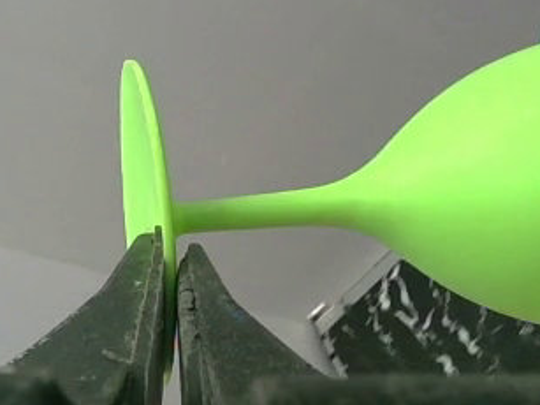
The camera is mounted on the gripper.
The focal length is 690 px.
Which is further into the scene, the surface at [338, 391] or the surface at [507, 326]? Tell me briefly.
The surface at [507, 326] is deeper.
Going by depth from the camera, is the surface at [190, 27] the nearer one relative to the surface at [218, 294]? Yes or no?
no
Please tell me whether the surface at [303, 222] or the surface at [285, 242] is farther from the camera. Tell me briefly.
My answer is the surface at [285, 242].
